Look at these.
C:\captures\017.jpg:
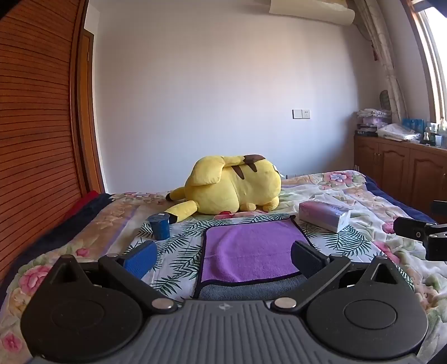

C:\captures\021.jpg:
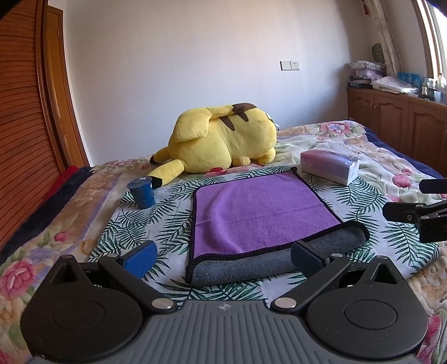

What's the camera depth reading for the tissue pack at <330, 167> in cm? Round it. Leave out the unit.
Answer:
48
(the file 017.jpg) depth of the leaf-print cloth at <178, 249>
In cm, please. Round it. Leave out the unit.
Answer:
53
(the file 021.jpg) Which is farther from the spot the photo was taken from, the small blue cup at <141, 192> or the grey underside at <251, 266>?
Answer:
small blue cup
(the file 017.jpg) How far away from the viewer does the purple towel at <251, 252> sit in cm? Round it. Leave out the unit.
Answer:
49
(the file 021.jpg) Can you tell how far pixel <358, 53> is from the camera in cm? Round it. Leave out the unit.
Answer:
132
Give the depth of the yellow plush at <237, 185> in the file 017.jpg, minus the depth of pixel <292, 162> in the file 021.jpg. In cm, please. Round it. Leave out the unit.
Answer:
10
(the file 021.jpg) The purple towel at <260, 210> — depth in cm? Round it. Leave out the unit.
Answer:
42
